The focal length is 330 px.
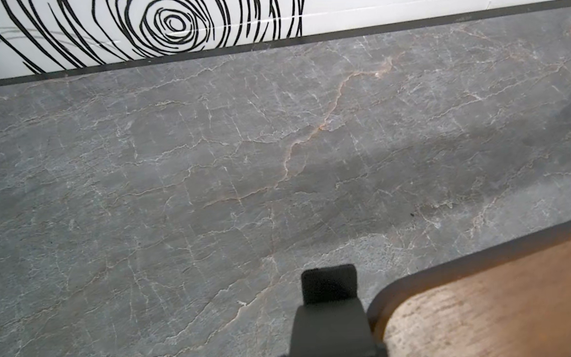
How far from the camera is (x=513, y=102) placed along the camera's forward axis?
34.0 centimetres

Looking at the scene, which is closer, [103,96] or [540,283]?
[540,283]

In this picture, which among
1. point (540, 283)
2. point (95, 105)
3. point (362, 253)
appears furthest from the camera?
point (95, 105)

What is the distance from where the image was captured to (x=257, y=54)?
0.40 metres

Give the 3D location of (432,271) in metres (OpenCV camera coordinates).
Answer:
(0.059, 0.035, 0.121)

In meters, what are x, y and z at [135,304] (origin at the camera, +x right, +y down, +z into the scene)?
(-0.115, 0.095, 0.282)

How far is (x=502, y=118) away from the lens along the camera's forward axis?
33.2 centimetres

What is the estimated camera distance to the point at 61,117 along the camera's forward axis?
0.38 meters

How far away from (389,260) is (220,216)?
0.512 ft

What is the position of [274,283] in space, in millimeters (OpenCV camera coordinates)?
(-7, 83, 276)

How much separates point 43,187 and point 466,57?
0.46 metres

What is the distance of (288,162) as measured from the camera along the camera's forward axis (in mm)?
330

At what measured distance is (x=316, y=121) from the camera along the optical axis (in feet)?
1.15

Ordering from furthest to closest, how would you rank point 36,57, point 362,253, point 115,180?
point 36,57 → point 115,180 → point 362,253

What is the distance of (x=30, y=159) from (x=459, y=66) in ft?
1.49

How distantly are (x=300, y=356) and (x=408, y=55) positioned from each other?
1.264 feet

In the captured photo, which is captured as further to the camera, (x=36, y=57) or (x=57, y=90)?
(x=36, y=57)

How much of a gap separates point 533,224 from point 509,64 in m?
0.20

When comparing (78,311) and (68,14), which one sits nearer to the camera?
(78,311)

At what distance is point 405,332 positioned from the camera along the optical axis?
0.11 meters

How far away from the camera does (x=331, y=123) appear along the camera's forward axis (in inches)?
13.65

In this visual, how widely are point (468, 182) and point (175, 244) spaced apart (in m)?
0.28

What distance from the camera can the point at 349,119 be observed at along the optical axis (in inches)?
13.69
